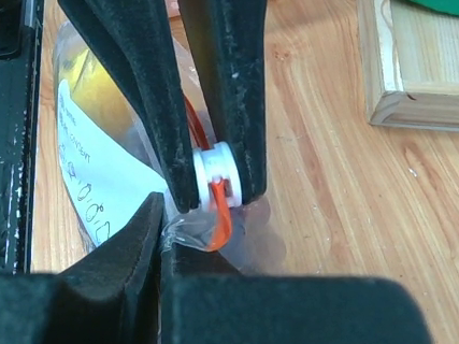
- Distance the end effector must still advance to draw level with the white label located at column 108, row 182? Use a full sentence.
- Depth-wise, along the approach, the white label located at column 108, row 182 lies in front of the fingers by 0.5 in.
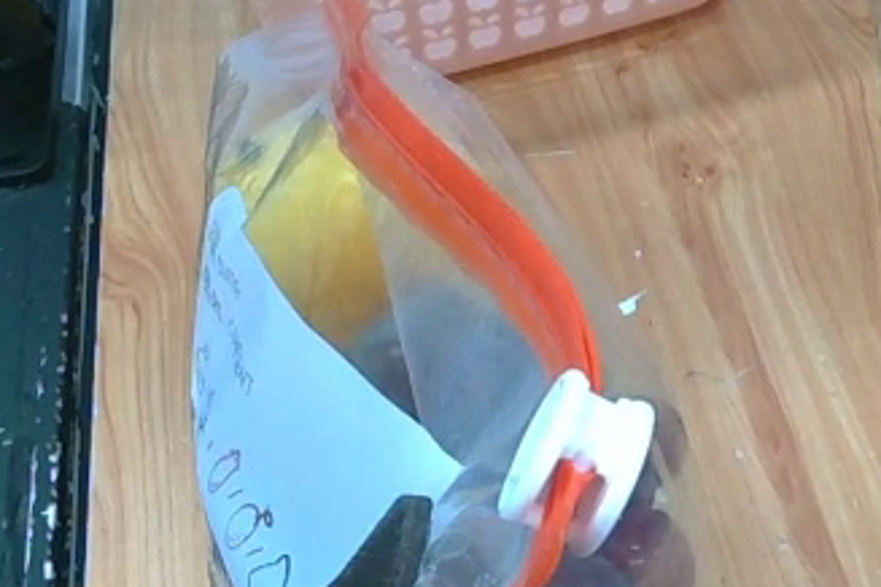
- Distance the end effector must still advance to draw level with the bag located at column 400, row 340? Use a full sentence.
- Depth-wise, along the approach, the bag located at column 400, row 340 lies in front of the fingers by 1.1 in.
